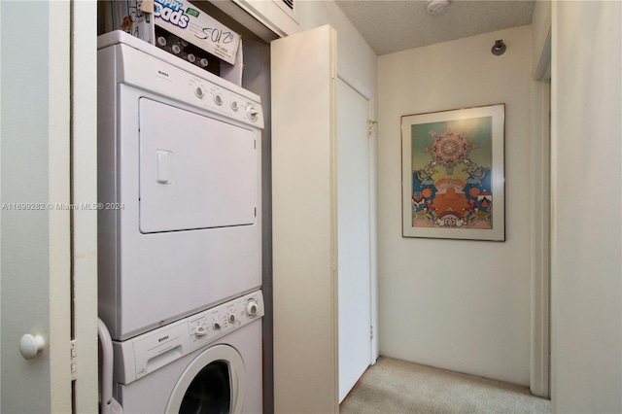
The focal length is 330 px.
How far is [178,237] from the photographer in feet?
3.74

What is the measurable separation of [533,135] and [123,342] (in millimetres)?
2610

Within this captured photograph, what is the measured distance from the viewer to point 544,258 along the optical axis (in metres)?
2.17

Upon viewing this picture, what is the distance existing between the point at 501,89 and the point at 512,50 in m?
0.28

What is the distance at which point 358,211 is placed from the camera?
2430 millimetres

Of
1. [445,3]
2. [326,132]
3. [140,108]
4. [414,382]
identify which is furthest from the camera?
[414,382]

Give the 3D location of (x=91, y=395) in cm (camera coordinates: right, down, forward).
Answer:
(-53, 46, 79)

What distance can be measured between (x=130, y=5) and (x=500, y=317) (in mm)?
2831

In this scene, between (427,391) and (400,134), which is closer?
(427,391)

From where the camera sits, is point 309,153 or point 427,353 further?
point 427,353

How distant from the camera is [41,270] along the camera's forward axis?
2.37 ft

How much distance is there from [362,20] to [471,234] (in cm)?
174

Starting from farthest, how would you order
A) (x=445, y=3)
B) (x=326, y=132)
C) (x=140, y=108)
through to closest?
(x=445, y=3)
(x=326, y=132)
(x=140, y=108)

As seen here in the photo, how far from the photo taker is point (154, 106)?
1059 millimetres

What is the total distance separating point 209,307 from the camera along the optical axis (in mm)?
1290

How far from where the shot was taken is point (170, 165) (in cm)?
111

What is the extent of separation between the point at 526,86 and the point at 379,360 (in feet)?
7.77

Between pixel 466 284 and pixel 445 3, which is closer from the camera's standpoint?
pixel 445 3

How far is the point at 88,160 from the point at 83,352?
0.45 meters

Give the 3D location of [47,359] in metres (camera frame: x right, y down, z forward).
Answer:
(-0.58, 0.33, 0.72)

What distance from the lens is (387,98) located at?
2766mm

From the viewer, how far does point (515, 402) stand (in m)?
2.15

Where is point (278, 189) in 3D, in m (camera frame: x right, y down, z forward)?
(-0.16, -0.09, 1.59)
